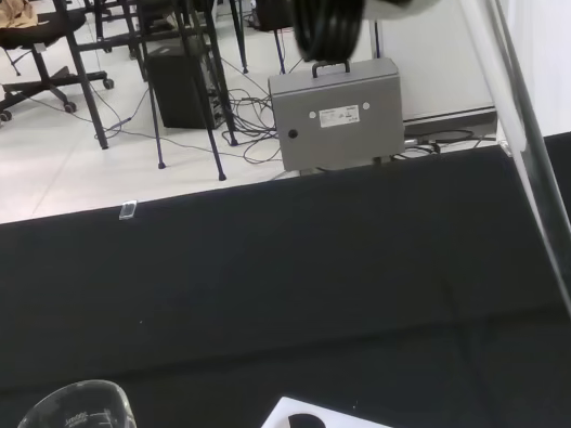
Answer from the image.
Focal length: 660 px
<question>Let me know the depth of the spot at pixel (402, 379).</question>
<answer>Estimated at 52.8 cm.</answer>
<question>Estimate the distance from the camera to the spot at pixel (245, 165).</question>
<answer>I'd say 275.0 cm.</answer>
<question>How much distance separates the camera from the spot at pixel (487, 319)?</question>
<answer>Maybe 57.4 cm.</answer>
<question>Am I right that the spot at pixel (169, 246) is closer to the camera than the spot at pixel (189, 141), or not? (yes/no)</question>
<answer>yes</answer>
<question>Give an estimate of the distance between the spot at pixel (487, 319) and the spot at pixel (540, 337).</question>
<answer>Close to 4.6 cm.</answer>
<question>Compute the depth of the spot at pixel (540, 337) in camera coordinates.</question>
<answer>I'd estimate 54.5 cm.</answer>
